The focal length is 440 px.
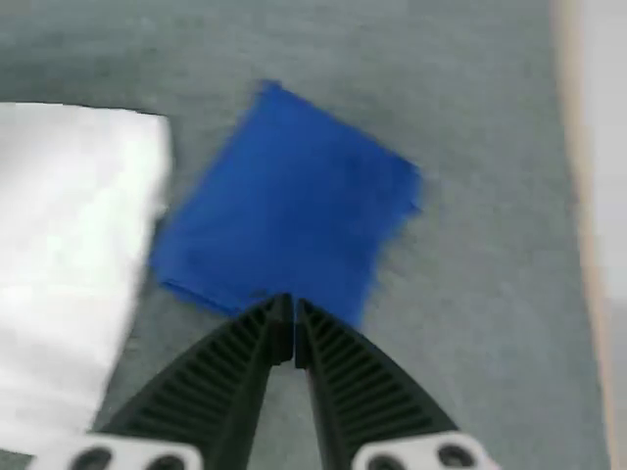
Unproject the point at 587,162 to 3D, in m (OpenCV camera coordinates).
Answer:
(0.276, -0.069, 0.446)

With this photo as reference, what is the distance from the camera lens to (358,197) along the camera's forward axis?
0.324 m

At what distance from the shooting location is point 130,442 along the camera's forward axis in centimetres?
7.4

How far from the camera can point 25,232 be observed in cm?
28.1

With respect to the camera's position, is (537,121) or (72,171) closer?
(72,171)

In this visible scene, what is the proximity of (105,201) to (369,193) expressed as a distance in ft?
0.600

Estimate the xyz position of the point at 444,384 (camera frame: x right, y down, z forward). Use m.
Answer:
(0.109, 0.124, 0.362)

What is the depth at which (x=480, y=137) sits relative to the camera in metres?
0.410

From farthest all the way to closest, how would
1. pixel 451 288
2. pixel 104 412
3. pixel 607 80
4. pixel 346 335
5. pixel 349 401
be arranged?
pixel 607 80 > pixel 451 288 > pixel 104 412 > pixel 346 335 > pixel 349 401

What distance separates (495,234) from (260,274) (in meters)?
0.223

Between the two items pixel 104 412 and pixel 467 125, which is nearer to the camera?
pixel 104 412

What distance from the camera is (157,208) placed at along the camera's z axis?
12.14 inches

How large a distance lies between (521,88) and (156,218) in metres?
0.360

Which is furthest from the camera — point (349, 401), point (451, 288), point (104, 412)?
point (451, 288)

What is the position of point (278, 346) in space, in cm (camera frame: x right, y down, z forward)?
(-0.9, 3.1, 12.2)

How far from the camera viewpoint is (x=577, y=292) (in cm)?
41.9

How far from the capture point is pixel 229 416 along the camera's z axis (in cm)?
8.5

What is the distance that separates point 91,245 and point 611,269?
468 millimetres

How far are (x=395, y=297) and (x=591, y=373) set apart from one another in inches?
8.36

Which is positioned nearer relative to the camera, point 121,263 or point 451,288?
point 121,263

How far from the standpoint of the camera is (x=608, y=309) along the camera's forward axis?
437 mm

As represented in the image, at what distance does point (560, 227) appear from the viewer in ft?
1.384

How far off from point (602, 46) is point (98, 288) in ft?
1.773
